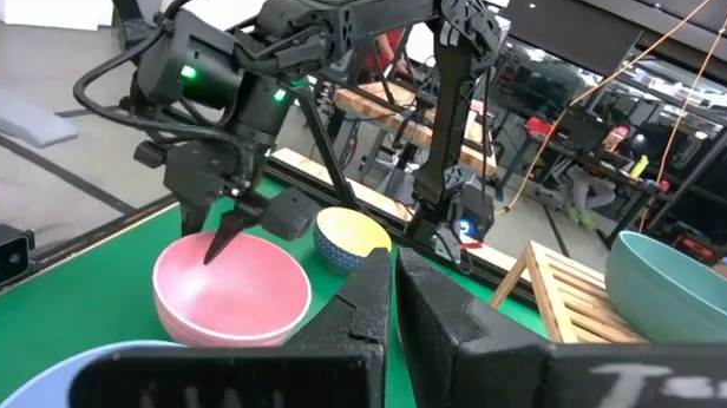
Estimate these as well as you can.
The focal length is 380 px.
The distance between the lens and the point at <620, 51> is 4.07 m.
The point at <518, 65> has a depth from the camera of 4.33 m.
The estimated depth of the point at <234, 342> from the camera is 0.32 m.
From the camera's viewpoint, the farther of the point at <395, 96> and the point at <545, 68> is the point at <545, 68>.
